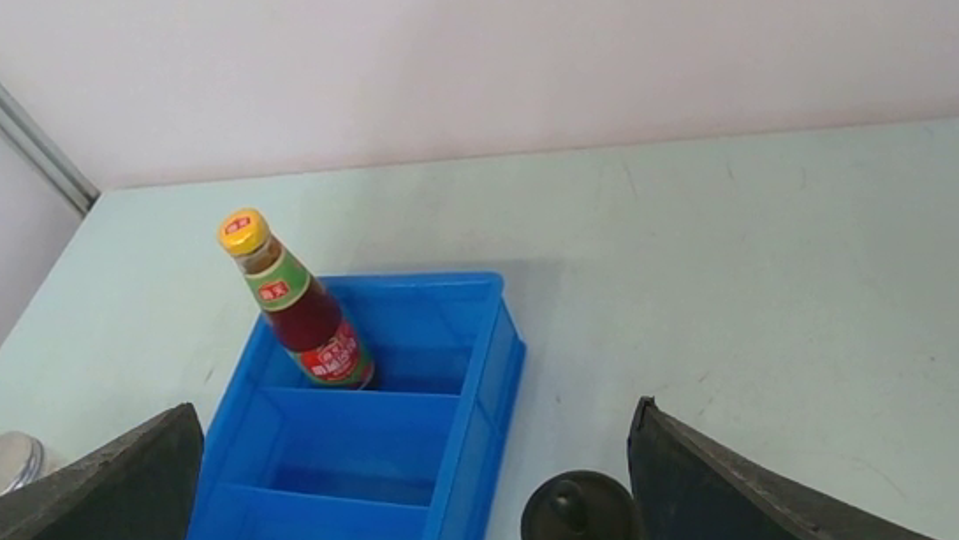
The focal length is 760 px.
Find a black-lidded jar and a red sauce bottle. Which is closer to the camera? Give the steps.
Black-lidded jar: pixel (581, 518), depth ~ 38.3 cm
Red sauce bottle: pixel (307, 321), depth ~ 53.9 cm
Comparison: 38.3 < 53.9
Answer: black-lidded jar
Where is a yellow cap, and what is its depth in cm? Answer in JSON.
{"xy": [245, 227], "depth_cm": 49.0}
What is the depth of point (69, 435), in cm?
72.8
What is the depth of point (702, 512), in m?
0.11
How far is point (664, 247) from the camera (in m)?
0.61
